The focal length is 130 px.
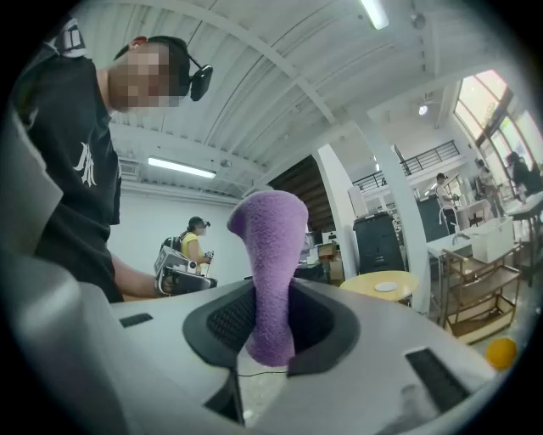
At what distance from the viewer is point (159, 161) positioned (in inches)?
58.59

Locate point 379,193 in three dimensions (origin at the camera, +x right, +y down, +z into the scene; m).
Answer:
(4.605, -1.034, 4.580)

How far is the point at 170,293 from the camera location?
19.8 centimetres

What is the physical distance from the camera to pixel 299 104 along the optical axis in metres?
1.386

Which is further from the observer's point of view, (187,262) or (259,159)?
(259,159)

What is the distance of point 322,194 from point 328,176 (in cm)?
107.2

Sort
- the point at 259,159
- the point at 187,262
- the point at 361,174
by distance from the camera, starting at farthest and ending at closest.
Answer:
1. the point at 361,174
2. the point at 259,159
3. the point at 187,262

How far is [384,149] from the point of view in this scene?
1.100m

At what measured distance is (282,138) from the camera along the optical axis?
78.42 inches

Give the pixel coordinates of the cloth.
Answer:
(272, 255)

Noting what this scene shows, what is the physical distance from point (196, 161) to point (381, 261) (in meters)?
3.334

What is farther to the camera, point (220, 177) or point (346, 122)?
point (220, 177)

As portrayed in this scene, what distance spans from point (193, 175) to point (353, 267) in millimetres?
3437

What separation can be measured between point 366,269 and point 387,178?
117.1cm

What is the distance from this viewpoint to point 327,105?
140.6 cm

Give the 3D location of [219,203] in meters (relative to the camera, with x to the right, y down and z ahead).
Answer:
(-1.500, -0.391, 3.479)

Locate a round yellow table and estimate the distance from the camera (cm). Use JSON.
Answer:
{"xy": [381, 282], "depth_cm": 70.9}

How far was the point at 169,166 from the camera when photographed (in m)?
1.662

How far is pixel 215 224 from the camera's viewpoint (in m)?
3.270
